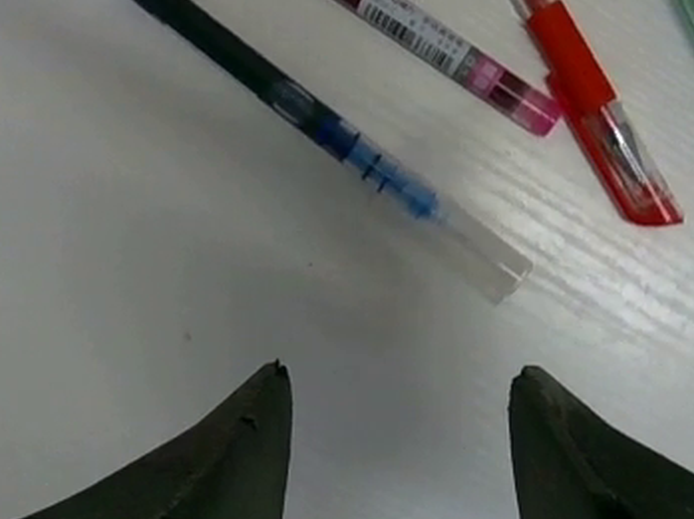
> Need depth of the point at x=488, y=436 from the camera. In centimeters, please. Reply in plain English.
Maybe 21.2 centimetres.
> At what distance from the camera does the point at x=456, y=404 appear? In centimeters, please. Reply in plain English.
Somewhere near 21.2 centimetres.
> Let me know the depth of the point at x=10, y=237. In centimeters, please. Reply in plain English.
It's roughly 21.9 centimetres from the lens.
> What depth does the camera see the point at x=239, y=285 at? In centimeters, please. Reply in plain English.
Depth: 21.5 centimetres.
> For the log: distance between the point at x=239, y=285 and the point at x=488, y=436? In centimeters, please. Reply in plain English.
Just about 7.9 centimetres.
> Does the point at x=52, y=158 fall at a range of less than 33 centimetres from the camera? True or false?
true
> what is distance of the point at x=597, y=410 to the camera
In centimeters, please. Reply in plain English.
About 20.9 centimetres from the camera.
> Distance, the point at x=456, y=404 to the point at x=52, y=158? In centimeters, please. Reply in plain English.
Somewhere around 12.7 centimetres.
